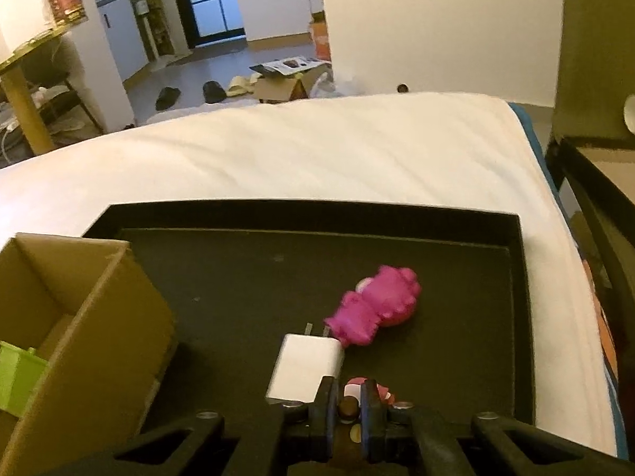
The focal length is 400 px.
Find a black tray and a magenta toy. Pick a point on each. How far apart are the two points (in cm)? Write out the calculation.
Black tray: at (519, 314), depth ≈ 24.6 cm
Magenta toy: at (377, 312), depth ≈ 24.4 cm
Difference across the image ≈ 9.5 cm
Depth difference = 24.6 - 24.4 = 0.2 cm
Straight-line distance = √(difference across the image² + depth difference²) = √(9.5² + 0.2²) = 9.5 cm
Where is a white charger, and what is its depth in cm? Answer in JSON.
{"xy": [306, 374], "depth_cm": 22.8}
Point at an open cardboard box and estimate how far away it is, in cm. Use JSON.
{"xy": [91, 345], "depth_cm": 17.6}
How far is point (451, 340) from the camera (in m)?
0.254
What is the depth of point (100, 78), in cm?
136.5
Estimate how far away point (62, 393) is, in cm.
15.4
